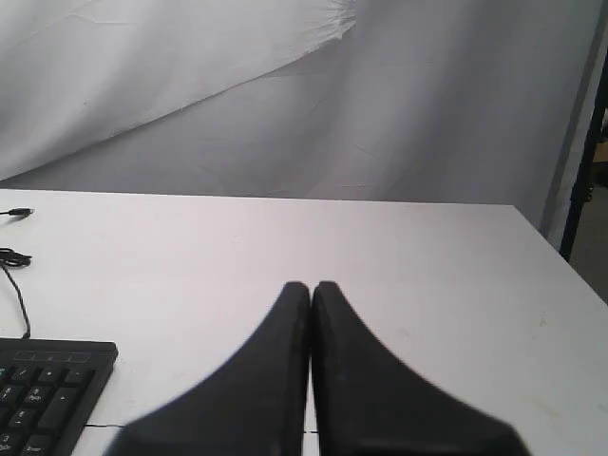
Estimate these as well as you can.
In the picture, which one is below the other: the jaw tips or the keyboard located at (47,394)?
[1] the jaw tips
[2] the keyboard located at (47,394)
[2] the keyboard located at (47,394)

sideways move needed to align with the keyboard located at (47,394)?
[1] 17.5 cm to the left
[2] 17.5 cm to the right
[1] 17.5 cm to the left

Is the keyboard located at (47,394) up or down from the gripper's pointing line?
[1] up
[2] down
[2] down

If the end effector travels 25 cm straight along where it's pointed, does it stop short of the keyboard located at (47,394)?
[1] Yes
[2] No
[2] No

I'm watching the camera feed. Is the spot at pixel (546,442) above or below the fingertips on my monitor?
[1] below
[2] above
[1] below

